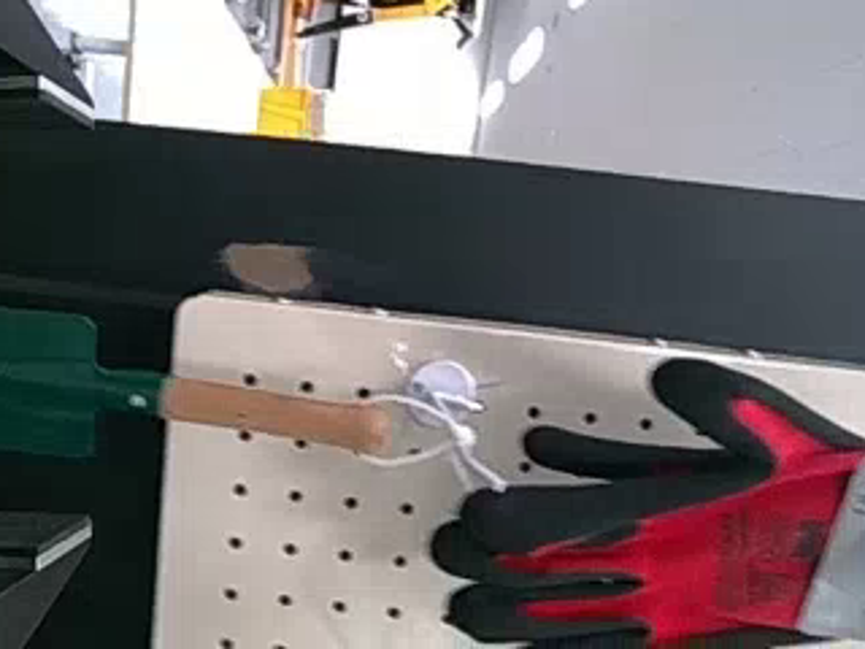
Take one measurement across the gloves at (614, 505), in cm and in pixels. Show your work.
Real size ≈ 13.7 cm
Edges: (460, 516), (843, 489)
Apparent size = √((843 - 460)² + (516 - 489)²) = 384 px
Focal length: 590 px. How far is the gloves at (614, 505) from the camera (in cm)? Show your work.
Depth = focal length × real size / apparent size = 590 × 13.7 / 384 = 21.0 cm
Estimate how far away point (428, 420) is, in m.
0.29
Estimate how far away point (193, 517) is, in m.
0.30
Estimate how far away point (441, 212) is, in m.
0.33
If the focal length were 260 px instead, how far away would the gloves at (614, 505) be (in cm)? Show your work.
Depth = focal length × real size / apparent size = 260 × 13.7 / 384 = 9.3 cm
